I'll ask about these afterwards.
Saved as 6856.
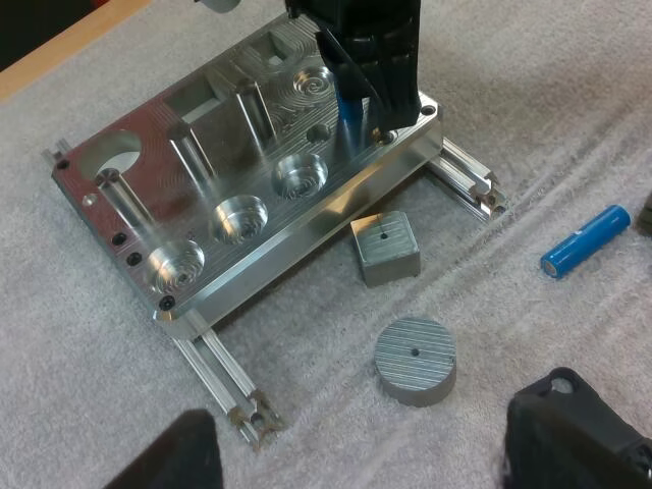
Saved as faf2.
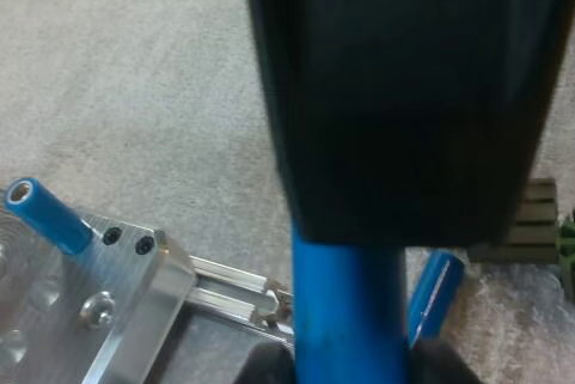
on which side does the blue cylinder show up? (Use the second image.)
left

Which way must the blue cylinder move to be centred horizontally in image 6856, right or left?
left

